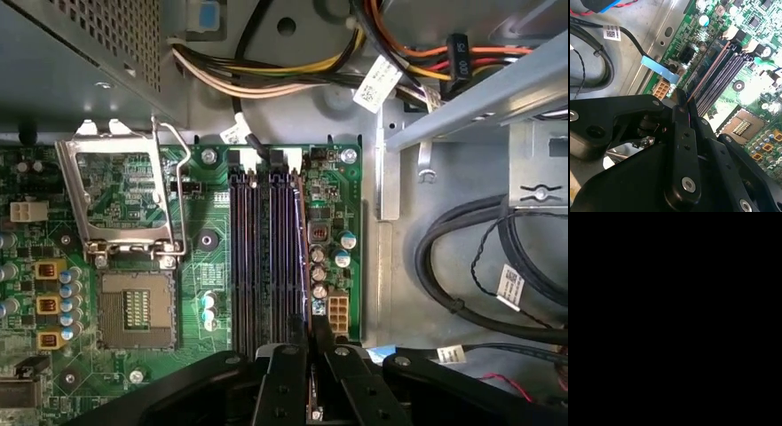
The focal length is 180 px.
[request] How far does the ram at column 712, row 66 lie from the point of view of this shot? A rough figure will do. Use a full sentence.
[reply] Relative to the camera, the ram at column 712, row 66 sits at a depth of 157 mm.
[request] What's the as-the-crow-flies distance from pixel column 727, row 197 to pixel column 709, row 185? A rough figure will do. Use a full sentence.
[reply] Between pixel column 727, row 197 and pixel column 709, row 185, the distance is 10 mm.
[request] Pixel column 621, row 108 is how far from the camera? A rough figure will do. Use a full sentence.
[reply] Pixel column 621, row 108 sits 90 mm from the camera.
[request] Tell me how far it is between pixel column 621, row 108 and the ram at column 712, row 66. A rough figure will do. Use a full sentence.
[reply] distance from pixel column 621, row 108 to the ram at column 712, row 66 is roughly 97 mm
